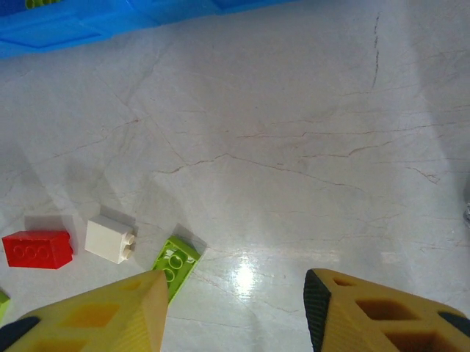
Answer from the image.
**If the gripper and the green lego at pixel [177, 259] were listed in the camera's left-to-right order, would the green lego at pixel [177, 259] come first?**
yes

**To tow the green lego at pixel [177, 259] over to the red lego at pixel [42, 249], which way should the robot drag it, right or left?**
left

**If you push the white lego at pixel [110, 238] sideways from its right side, as seen from the camera, does it move away from the gripper or toward the gripper?**
away from the gripper

**Would you be wrong to say the red lego at pixel [42, 249] is in neither the centre nor the right of the picture?**
no

